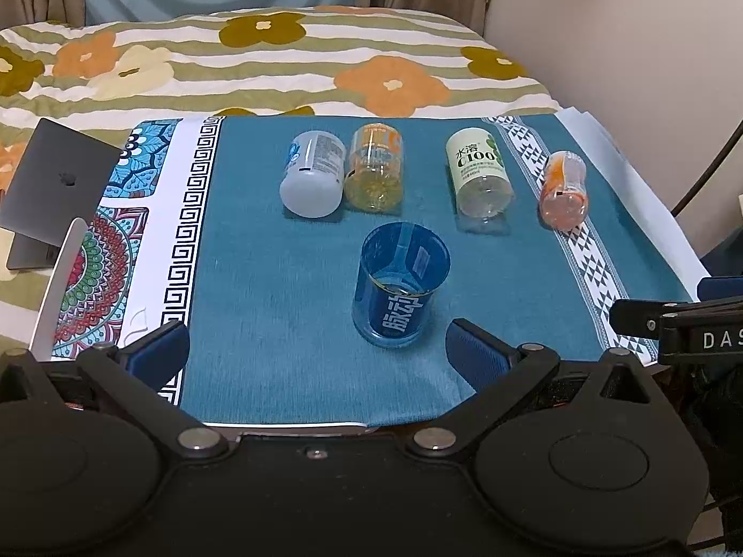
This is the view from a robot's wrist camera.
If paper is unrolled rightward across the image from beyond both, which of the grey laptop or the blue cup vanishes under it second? the blue cup
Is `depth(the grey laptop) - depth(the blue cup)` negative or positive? positive
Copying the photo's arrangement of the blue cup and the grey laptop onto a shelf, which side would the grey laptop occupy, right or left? left
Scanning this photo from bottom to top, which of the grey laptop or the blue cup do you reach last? the grey laptop
